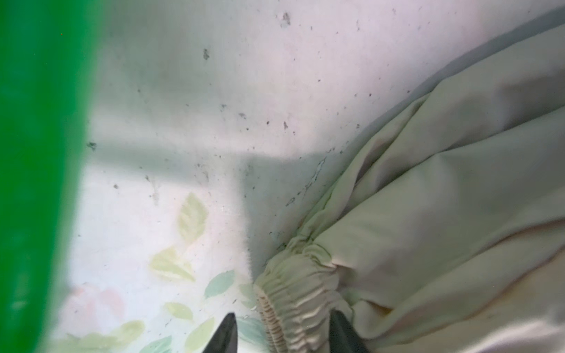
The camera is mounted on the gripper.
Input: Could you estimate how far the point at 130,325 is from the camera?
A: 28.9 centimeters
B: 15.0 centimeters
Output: B
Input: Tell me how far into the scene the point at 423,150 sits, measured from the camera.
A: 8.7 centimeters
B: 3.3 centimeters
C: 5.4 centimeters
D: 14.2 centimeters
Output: D
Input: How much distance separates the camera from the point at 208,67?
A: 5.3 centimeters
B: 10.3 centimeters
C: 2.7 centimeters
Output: B
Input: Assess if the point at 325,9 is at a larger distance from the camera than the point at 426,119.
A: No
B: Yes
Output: A
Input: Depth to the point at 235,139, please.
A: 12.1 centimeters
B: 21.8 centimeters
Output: A
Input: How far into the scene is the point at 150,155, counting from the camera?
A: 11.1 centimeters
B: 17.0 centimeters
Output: A
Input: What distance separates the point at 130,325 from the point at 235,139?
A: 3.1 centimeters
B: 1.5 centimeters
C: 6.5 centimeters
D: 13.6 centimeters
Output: D
